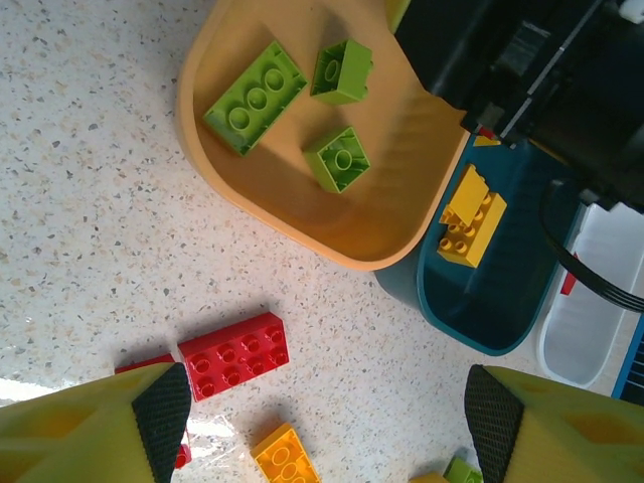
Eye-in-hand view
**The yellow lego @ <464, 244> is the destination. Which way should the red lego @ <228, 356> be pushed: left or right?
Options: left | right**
right

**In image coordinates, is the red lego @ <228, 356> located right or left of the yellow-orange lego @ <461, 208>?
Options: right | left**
left

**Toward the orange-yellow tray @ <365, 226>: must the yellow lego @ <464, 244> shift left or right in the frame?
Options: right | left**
left

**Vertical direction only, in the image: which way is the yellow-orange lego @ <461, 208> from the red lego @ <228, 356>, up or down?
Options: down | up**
up

